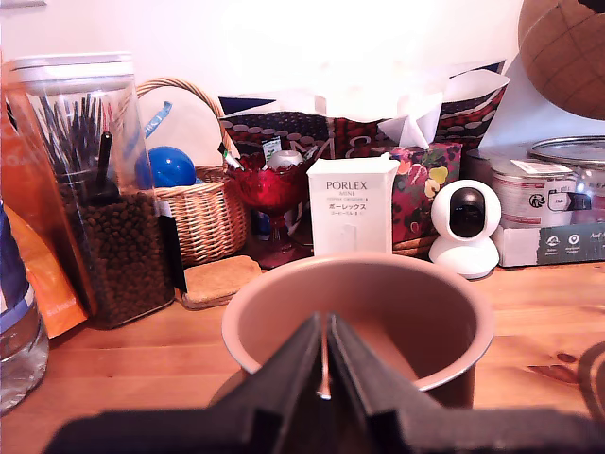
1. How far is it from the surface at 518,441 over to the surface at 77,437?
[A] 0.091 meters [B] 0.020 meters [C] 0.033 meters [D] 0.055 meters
D
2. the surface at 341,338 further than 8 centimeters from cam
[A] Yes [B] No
A
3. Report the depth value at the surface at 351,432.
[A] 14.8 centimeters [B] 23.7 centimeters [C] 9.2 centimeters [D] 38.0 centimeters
C
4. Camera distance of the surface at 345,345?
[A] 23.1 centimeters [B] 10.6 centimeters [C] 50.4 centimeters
B
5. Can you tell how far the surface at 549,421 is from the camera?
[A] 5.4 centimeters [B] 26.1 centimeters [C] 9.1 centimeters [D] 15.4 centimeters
A
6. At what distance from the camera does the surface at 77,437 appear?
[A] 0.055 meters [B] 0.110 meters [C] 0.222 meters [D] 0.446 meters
A
